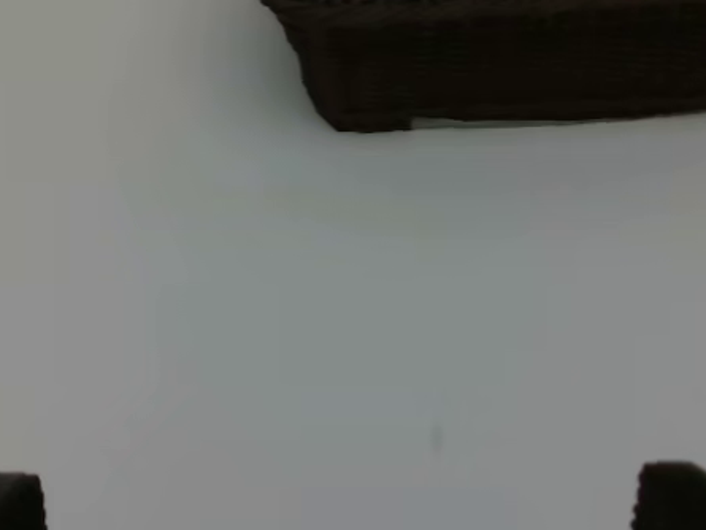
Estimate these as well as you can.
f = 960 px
(1) As seen in the photo, which lies farther from the camera: the spot at (x=103, y=407) or the spot at (x=324, y=108)?
A) the spot at (x=324, y=108)
B) the spot at (x=103, y=407)
Solution: A
(2) The spot at (x=643, y=427) closer than the spot at (x=245, y=97)?
A) Yes
B) No
Solution: A
(3) which is deeper the spot at (x=340, y=210) or the spot at (x=95, y=519)
A) the spot at (x=340, y=210)
B) the spot at (x=95, y=519)
Solution: A
(4) does the dark basket near (x=510, y=61) exceed 32 cm in distance from the camera
A) Yes
B) No
Solution: A
(5) What is the direct line distance between the spot at (x=340, y=210) and the dark basket near (x=510, y=61)?
A) 31 cm
B) 19 cm
C) 12 cm
Solution: C
(6) how far is the spot at (x=665, y=70) from the spot at (x=95, y=519) in real life
A) 37 cm
B) 8 cm
C) 22 cm
D) 13 cm
Solution: A
(7) If I'm looking through this camera, how far away is the spot at (x=665, y=70)?
A) 37 cm
B) 53 cm
C) 77 cm
Solution: B
